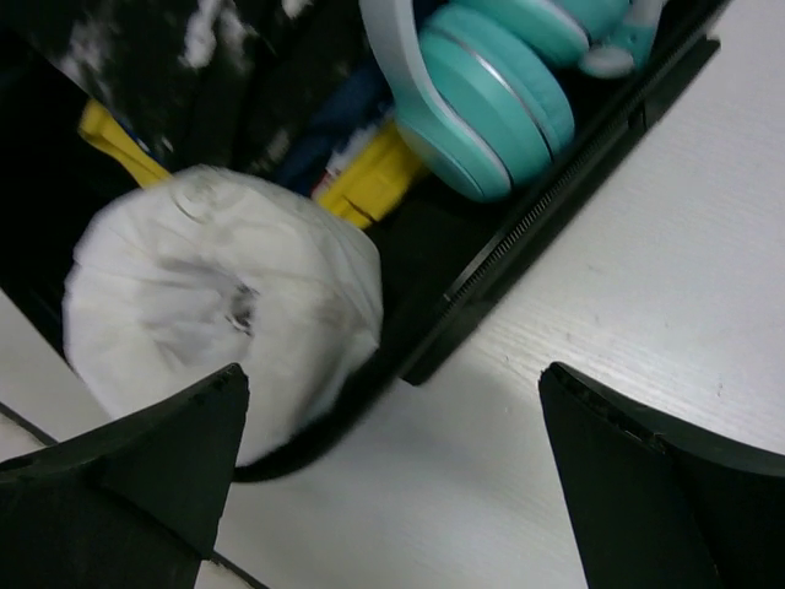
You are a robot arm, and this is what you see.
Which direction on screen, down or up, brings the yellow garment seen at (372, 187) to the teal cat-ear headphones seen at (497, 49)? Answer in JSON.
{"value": "up"}
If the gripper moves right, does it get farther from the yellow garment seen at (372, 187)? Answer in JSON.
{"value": true}
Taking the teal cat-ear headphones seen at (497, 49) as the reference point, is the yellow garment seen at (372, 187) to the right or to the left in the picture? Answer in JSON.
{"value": "left"}
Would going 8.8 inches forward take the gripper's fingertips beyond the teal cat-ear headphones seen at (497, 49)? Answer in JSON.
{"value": true}
